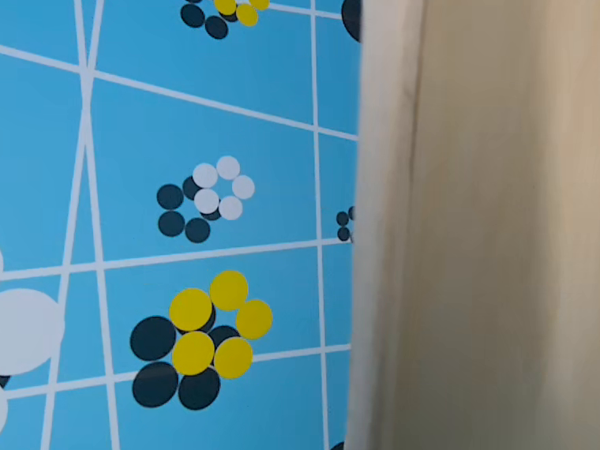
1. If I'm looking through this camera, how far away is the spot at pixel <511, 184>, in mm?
roughly 80 mm
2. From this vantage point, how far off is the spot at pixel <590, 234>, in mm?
roughly 100 mm
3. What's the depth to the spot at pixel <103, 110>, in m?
roughly 0.467 m
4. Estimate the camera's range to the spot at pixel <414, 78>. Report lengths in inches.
roughly 2.5 in
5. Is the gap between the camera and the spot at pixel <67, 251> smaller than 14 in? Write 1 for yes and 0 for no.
0
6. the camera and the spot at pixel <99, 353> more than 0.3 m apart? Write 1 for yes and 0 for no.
1
